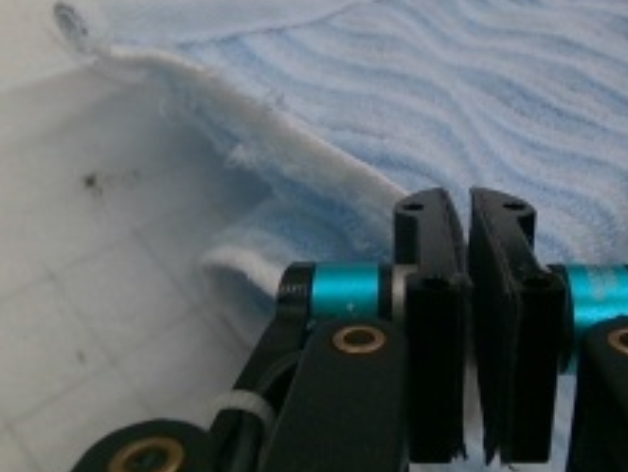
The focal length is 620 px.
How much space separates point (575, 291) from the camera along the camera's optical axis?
0.08m

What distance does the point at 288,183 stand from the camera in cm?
13.7

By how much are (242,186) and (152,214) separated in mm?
23

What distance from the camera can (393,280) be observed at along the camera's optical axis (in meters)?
0.08

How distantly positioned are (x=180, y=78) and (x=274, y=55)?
0.05 meters

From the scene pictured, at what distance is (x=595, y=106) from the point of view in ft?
0.64

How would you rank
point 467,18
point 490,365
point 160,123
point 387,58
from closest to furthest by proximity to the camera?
point 490,365, point 160,123, point 387,58, point 467,18

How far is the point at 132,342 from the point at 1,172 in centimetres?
5.2

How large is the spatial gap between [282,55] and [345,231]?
0.07 meters

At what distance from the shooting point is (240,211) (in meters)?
0.15

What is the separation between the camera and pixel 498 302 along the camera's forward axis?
8.0cm

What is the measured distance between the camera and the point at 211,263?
0.14 meters

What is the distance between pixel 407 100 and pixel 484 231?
0.10 m

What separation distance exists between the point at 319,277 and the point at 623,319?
40 millimetres

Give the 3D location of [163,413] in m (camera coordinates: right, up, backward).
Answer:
(-0.028, -0.034, -0.124)

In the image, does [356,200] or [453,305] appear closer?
[453,305]

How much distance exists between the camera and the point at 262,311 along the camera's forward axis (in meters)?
0.13

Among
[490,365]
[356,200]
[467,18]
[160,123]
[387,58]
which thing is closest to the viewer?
[490,365]

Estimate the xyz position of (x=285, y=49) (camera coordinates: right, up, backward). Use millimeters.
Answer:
(-8, 55, -184)

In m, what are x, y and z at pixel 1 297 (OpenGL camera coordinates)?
(-0.062, -0.012, -0.132)

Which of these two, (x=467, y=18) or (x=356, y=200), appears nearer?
(x=356, y=200)

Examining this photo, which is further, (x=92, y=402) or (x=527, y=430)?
(x=92, y=402)

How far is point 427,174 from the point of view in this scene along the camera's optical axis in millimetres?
163
